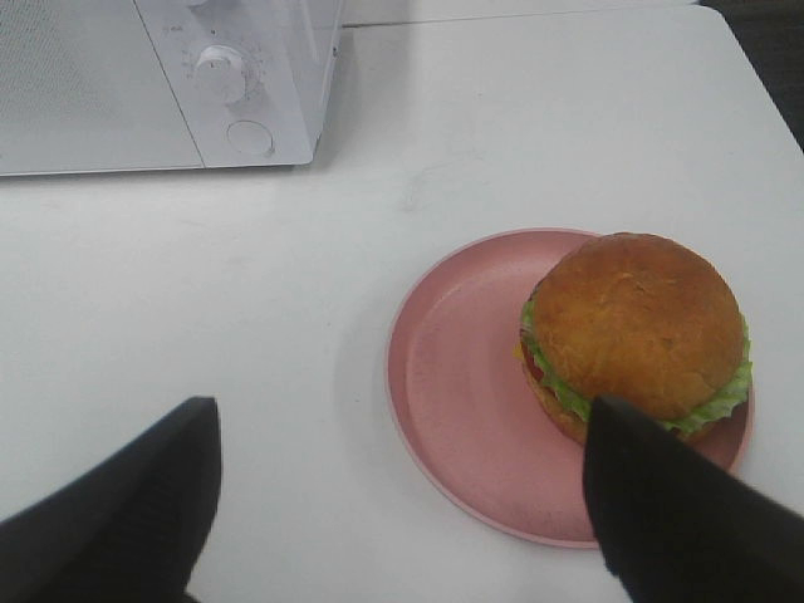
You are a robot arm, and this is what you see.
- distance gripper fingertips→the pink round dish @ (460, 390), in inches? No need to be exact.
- 11 in
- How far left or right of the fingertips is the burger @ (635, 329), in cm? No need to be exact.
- 11 cm right
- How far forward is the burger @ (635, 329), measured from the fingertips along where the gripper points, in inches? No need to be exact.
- 7 in
